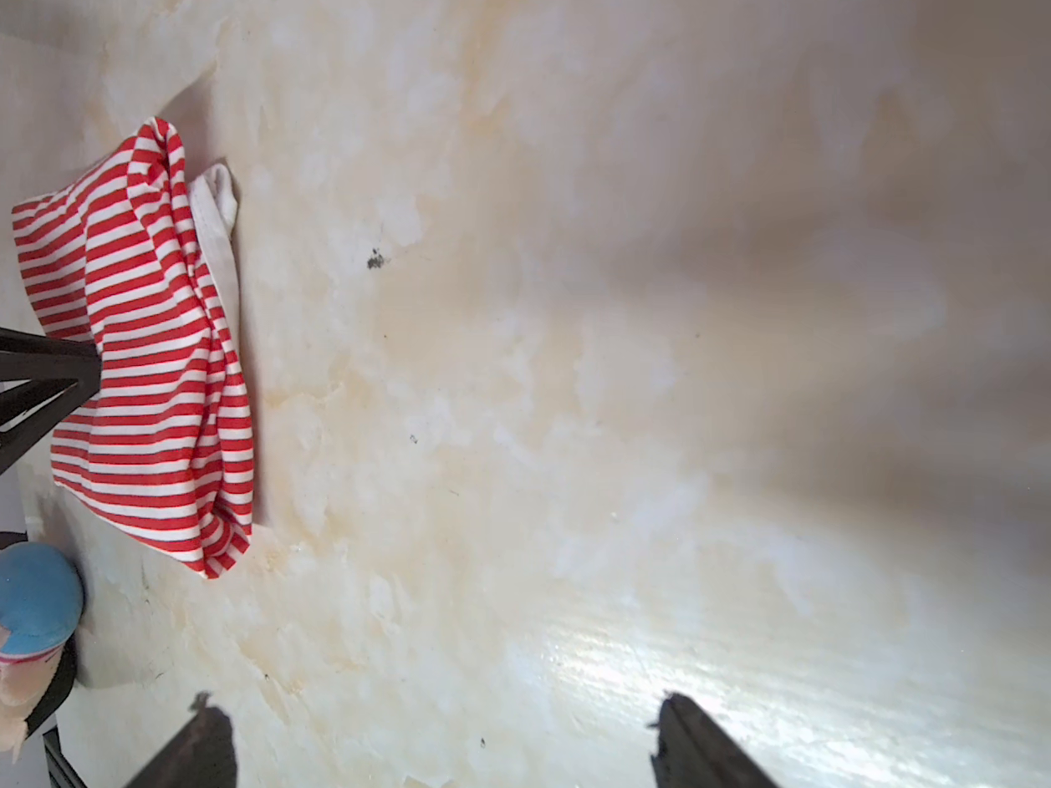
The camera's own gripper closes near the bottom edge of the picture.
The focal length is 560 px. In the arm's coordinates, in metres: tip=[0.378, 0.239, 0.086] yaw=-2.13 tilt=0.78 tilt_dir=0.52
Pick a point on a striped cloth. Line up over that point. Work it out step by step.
Striped cloth: pixel (156, 447)
Spot straight below the gripper: (635, 597)
Error right in the image ≈ -0.223 m
Error up in the image ≈ 0.016 m
Image right, in the arm's axes = (cos(yaw), sin(yaw)) = (cos(-2.13), sin(-2.13)) = (-0.531, -0.848)
Image up, in the arm's axes = (-sin(yaw), cos(yaw)) = (0.848, -0.531)
Move = error right × image right + error up × image up = -0.223 × (-0.531, -0.848) + 0.016 × (0.848, -0.531) = (0.132, 0.181) m
New position = tip + move = (0.378, 0.239) + (0.132, 0.181) = (0.510, 0.420) m
Length of the move = √(0.132² + 0.181²) = 0.224 m
Lined up before the move (within 0.02 m)? 0.224 ≥ 0.02, so no
